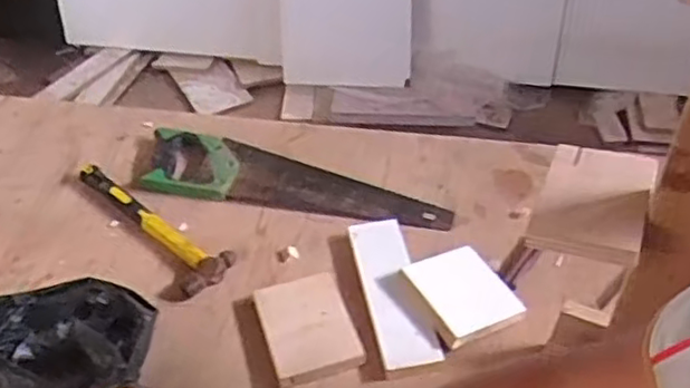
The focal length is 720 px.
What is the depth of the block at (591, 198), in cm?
57.2
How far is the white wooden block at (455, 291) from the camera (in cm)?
80.2
